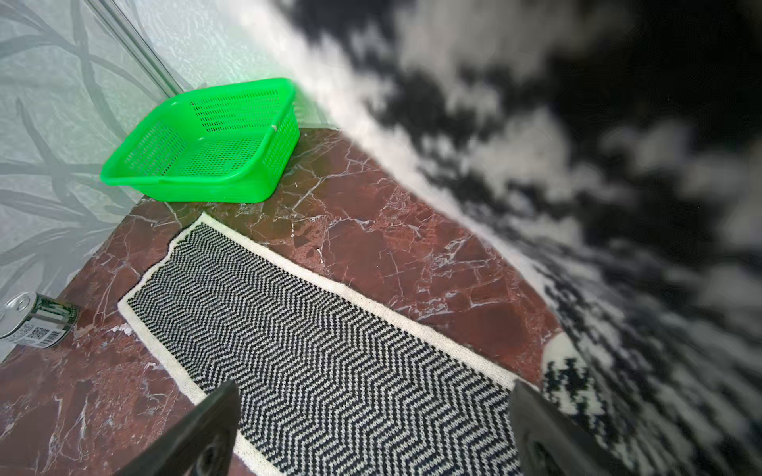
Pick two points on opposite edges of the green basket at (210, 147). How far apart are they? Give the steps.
Actual span ≈ 37.8 cm
Edges: (111, 155), (298, 137)
Apparent span = √((298 − 111)² + (155 − 137)²) = 188 px
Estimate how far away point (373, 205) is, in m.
0.443
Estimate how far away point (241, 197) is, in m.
0.493
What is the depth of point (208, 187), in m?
0.473
